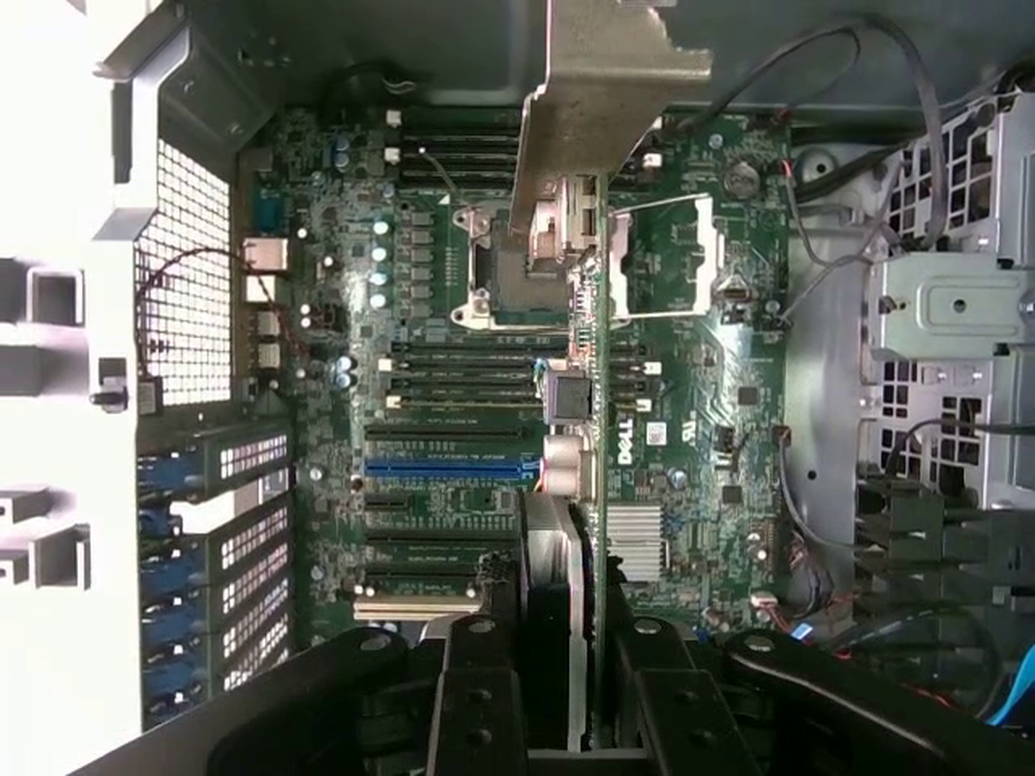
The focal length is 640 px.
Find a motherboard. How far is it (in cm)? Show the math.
Pixel: (429, 379)
Edges: (268, 378), (782, 371)
Size in the image = sqrt((782 - 268)**2 + (378 - 371)**2) = 514 px
True size ~ 29.7 cm
Distance from the camera = focal length * true size / size in the image = 640 * 29.7 / 514 = 37.0 cm
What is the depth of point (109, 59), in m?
0.219
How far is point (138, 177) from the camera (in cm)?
23.1
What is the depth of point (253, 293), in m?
0.339
